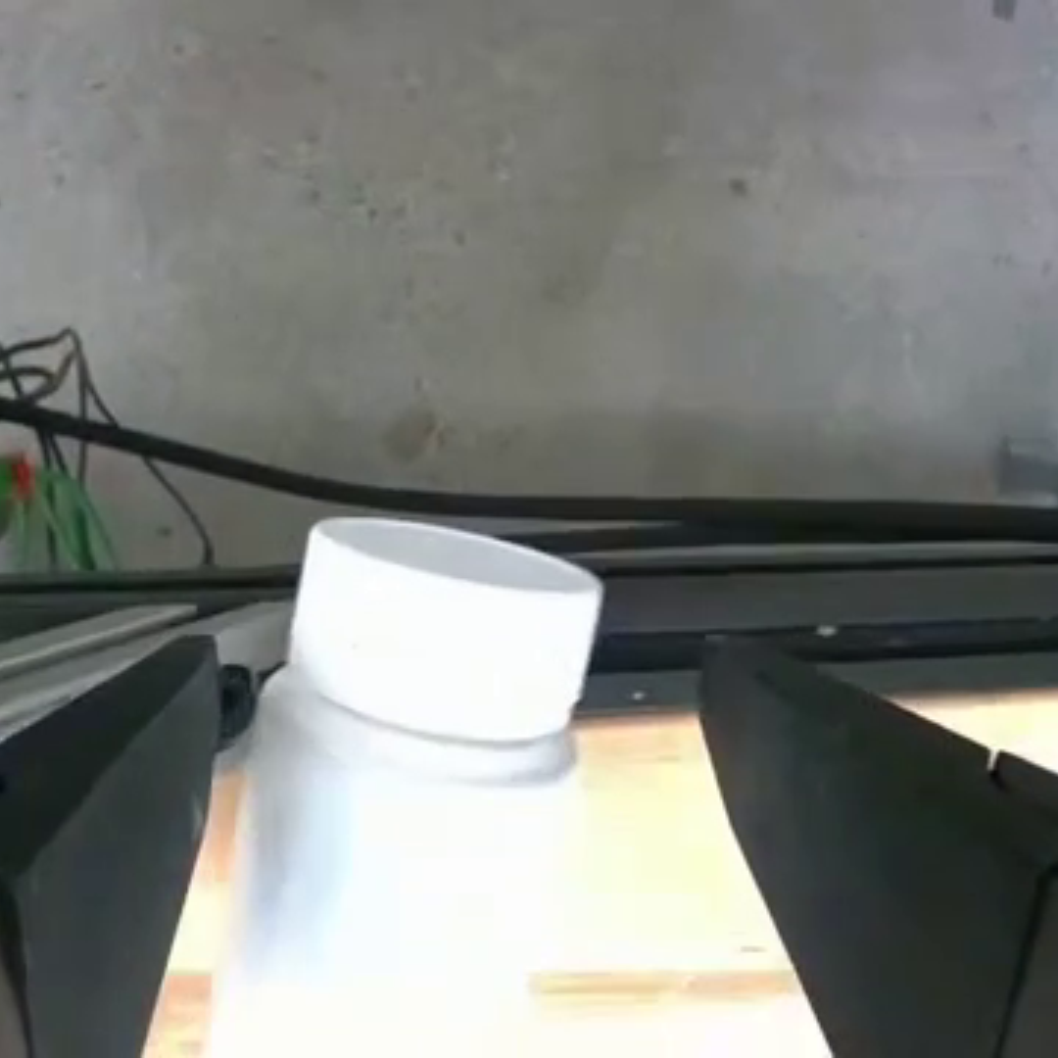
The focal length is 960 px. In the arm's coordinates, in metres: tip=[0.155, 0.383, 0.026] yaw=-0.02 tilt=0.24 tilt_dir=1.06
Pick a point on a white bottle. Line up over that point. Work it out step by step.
White bottle: pixel (409, 750)
Where the gripper would land: (484, 684)
Offset right in the picture ≈ -0.009 m
Offset up in the picture ≈ -0.008 m
Picture right, in the arm's axes = (cos(yaw), sin(yaw)) = (cos(-0.02), sin(-0.02)) = (1.000, -0.020)
Picture up, in the arm's axes = (-sin(yaw), cos(yaw)) = (0.020, 1.000)
Move = offset right × picture right + offset up × picture up = -0.009 × (1.000, -0.020) + (-0.008) × (0.020, 1.000) = (-0.009, -0.008) m
New position = tip + move = (0.155, 0.383) + (-0.009, -0.008) = (0.146, 0.375) m
Length of the move = √((-0.009)² + (-0.008)²) = 0.012 m
Lined up before moving (within 0.02 m)? 0.012 < 0.02, so yes
